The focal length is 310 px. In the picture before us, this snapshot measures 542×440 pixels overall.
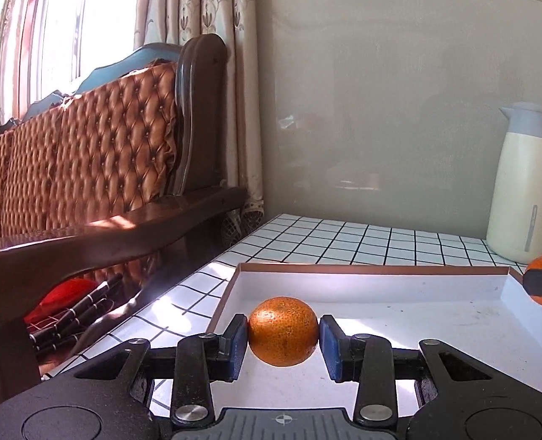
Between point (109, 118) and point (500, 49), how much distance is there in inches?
33.68

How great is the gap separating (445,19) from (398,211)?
43.1cm

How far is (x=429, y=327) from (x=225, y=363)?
26.0 centimetres

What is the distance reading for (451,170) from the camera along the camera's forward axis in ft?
1.81

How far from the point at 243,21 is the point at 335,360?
70.2 centimetres

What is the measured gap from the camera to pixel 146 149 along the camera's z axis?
22.91 inches

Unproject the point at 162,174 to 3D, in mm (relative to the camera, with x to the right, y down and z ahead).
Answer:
(-205, -88, 569)

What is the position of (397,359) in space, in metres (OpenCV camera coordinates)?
(0.040, 0.044, 0.087)

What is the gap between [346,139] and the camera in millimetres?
632

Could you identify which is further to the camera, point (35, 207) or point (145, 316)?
point (35, 207)

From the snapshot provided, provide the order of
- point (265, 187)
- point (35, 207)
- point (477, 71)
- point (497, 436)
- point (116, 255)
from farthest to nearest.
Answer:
point (35, 207)
point (265, 187)
point (477, 71)
point (116, 255)
point (497, 436)

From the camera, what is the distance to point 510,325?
0.26 metres

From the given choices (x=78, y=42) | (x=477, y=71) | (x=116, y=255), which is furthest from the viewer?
(x=78, y=42)

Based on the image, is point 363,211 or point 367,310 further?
point 363,211

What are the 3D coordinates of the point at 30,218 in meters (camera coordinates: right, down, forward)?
(-0.786, -0.026, 0.810)

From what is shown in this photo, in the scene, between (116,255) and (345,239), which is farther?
(345,239)

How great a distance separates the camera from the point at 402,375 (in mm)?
85

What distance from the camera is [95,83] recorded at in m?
0.73

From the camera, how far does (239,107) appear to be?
661 millimetres

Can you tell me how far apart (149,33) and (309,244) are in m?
0.66

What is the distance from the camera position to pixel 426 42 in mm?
505

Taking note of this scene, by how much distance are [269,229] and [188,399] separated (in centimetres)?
53.7

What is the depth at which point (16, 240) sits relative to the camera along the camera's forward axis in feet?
0.86
